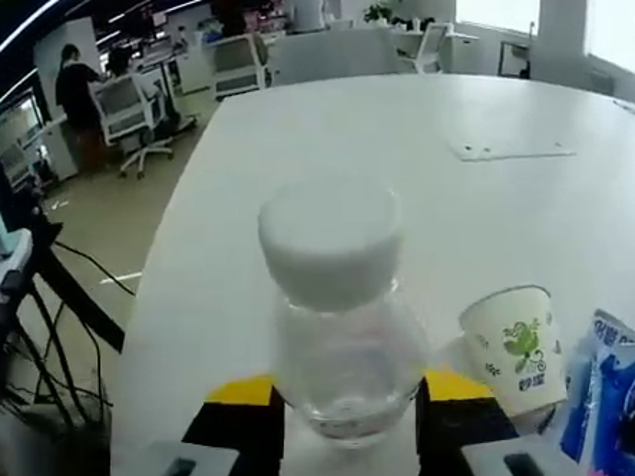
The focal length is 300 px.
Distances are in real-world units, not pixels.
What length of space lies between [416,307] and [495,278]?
3.33 inches

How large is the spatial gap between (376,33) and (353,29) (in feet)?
0.280

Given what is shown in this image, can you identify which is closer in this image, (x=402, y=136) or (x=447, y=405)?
(x=447, y=405)

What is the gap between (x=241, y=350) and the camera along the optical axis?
0.229 metres

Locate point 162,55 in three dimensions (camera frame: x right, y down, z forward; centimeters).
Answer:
(-167.4, -188.9, 244.1)

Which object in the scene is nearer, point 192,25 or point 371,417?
point 371,417

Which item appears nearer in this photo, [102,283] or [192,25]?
[102,283]

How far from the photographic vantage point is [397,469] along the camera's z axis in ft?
0.477

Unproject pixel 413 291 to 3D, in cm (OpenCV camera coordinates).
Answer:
(8.2, 4.7, 24.9)

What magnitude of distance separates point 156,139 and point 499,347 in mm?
3148

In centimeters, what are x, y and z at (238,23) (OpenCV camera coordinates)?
(-76.0, -190.0, 214.7)

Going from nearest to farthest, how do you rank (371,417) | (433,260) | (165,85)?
(371,417), (433,260), (165,85)

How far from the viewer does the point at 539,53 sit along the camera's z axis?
3.634 feet

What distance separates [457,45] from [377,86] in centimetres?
270.7

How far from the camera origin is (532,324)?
0.469 ft

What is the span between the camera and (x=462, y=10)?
3012 mm

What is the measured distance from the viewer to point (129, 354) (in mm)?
231

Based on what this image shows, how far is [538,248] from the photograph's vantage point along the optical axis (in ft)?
0.851

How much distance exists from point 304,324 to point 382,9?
368.5cm

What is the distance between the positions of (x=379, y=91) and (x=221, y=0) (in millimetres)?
2706

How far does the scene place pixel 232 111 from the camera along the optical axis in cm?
72.3

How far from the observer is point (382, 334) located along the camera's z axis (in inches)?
2.95

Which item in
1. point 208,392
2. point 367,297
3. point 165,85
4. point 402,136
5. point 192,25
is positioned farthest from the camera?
point 192,25
